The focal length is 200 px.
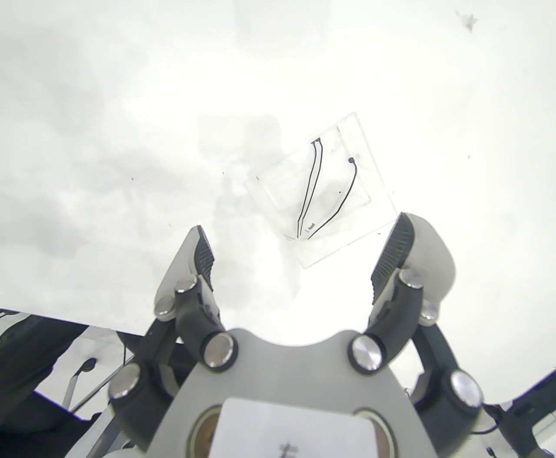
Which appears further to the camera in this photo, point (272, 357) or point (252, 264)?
point (252, 264)

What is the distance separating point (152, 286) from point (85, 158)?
0.138m

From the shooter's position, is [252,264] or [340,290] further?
[340,290]

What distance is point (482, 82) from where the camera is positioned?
0.544 ft

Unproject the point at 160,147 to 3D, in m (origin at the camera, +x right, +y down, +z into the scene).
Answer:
(-0.114, -0.057, 0.165)

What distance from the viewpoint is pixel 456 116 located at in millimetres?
174

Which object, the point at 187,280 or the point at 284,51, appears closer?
the point at 187,280

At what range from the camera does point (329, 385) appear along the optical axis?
51 millimetres

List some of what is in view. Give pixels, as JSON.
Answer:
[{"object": "clear square tray", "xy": [362, 143]}]

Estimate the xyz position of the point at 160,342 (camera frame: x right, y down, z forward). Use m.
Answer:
(-0.049, 0.046, 0.070)

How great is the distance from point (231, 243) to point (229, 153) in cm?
9.1

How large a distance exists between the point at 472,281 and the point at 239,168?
0.313 metres

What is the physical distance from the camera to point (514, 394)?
356 mm

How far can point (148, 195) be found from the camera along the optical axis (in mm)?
178

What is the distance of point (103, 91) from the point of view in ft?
0.486

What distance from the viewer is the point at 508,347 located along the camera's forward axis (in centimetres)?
30.1

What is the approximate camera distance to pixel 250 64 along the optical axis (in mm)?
149

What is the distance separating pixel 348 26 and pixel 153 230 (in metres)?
0.243
